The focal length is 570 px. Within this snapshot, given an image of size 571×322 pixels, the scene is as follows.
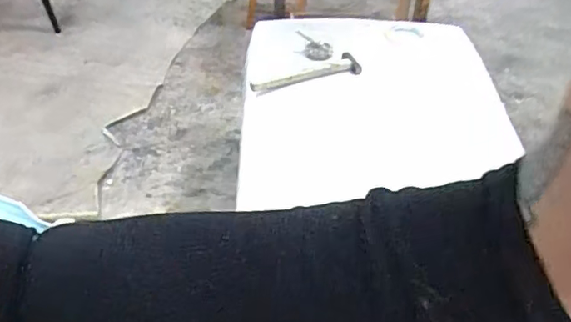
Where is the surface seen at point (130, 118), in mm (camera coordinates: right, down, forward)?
(-580, -157, 2132)

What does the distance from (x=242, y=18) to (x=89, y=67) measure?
74.2 centimetres

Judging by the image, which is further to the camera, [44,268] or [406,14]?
[406,14]

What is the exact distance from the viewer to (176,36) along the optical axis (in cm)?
283.4

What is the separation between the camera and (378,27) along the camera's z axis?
1.351 metres

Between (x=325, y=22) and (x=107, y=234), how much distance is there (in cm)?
117.3

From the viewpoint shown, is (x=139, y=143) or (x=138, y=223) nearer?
(x=138, y=223)

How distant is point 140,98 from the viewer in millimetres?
2102

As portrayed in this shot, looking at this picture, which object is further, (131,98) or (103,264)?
(131,98)

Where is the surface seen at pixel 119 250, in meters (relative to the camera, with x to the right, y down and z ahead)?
(-0.068, 0.037, 0.234)

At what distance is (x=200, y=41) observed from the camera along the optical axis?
7.996 feet

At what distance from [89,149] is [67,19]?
714 millimetres

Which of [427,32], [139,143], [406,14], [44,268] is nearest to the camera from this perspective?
[44,268]

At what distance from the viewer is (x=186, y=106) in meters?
2.192

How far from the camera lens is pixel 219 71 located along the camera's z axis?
7.936 ft

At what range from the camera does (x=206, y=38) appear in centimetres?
241.3

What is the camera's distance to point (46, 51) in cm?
239.3

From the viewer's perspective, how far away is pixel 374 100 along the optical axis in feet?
4.256

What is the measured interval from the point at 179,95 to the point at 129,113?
0.754ft

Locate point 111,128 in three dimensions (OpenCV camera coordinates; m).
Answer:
(-0.651, -0.120, 2.141)

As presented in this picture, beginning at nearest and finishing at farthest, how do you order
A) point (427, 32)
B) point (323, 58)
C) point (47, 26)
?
point (323, 58)
point (427, 32)
point (47, 26)

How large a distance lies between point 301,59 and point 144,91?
97.6 cm

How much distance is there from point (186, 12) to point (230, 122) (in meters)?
1.008
